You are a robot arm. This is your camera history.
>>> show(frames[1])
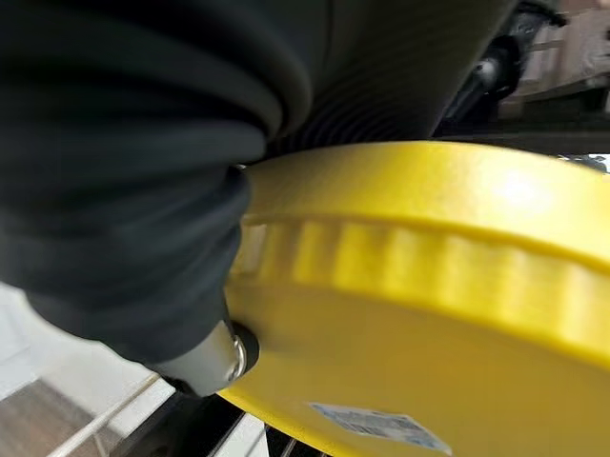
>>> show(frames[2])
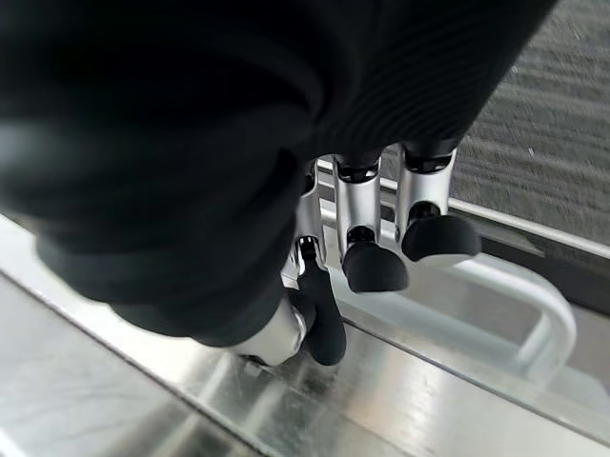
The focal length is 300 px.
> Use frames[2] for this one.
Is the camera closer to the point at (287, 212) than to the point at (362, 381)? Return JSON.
{"result": true}
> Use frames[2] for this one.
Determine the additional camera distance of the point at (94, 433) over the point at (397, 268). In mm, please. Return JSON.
{"result_mm": 20}
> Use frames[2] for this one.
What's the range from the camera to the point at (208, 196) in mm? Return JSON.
{"result_mm": 57}
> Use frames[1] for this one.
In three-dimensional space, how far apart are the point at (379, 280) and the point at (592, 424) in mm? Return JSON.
{"result_mm": 74}
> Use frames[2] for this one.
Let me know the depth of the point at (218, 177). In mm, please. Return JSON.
{"result_mm": 57}
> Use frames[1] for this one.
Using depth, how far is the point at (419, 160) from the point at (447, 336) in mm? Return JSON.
{"result_mm": 44}
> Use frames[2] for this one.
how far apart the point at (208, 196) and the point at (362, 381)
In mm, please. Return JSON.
{"result_mm": 124}
